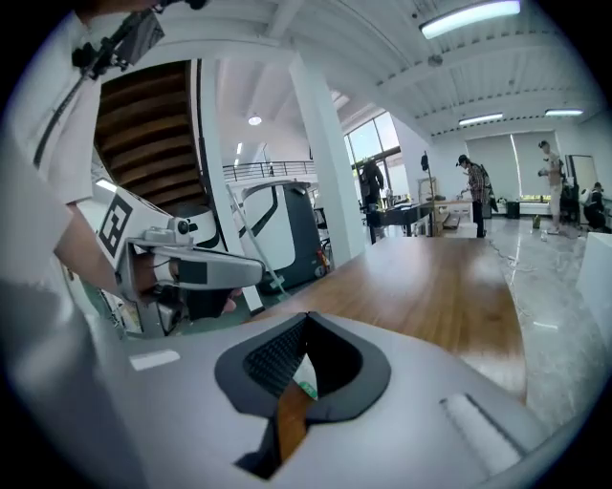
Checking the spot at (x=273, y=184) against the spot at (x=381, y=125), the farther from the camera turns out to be the spot at (x=381, y=125).
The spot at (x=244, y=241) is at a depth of 6.3 feet.
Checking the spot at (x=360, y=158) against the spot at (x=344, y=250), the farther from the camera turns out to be the spot at (x=360, y=158).
